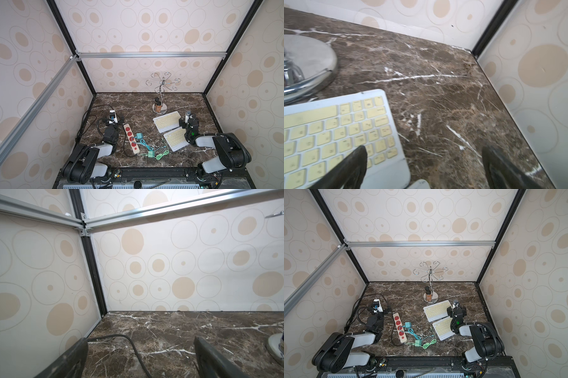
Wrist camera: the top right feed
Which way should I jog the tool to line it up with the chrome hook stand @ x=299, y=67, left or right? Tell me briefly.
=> The chrome hook stand @ x=299, y=67 lies to the gripper's left.
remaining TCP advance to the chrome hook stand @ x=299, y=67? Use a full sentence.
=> Only counting the approach direction, the chrome hook stand @ x=299, y=67 is forward of the fingertip plane by 11.1 cm.
